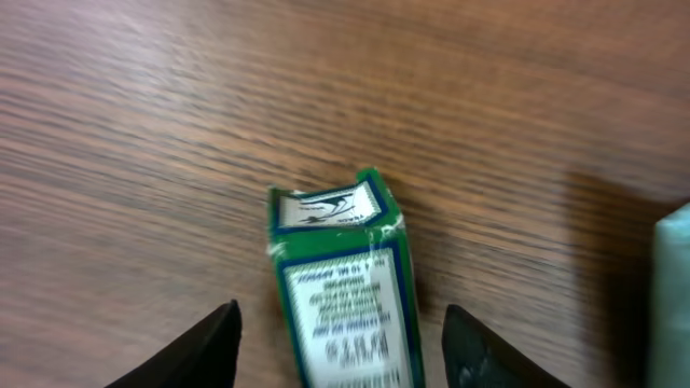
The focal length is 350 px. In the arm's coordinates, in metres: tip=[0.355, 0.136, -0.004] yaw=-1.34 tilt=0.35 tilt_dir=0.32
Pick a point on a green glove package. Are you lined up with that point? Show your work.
Green glove package: pixel (339, 251)
Spot straight below the gripper: (340, 321)
Offset right in the image: about 0.000 m
Offset up in the image: about 0.026 m
Image right, in the arm's axes = (cos(yaw), sin(yaw)) = (cos(-1.34), sin(-1.34)) = (0.229, -0.973)
Image up, in the arm's axes = (-sin(yaw), cos(yaw)) = (0.973, 0.229)
Move = offset right * image right + offset up * image up = 0.000 * (0.229, -0.973) + 0.026 * (0.973, 0.229) = (0.025, 0.006) m
Goal = tip + move = (0.355, 0.136) + (0.025, 0.006) = (0.380, 0.142) m
Length of the move = sqrt(0.025^2 + 0.006^2) = 0.026 m
Lined up (within 0.02 m)? 0.026 >= 0.02, so no
